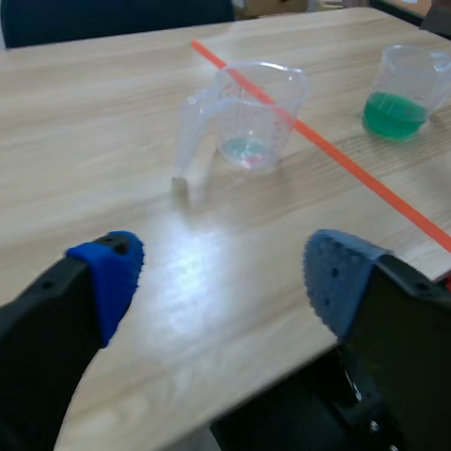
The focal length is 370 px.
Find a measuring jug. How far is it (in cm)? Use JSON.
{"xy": [415, 79], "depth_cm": 42.9}
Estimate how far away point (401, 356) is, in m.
0.09
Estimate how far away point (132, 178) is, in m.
0.39
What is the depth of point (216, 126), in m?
0.46
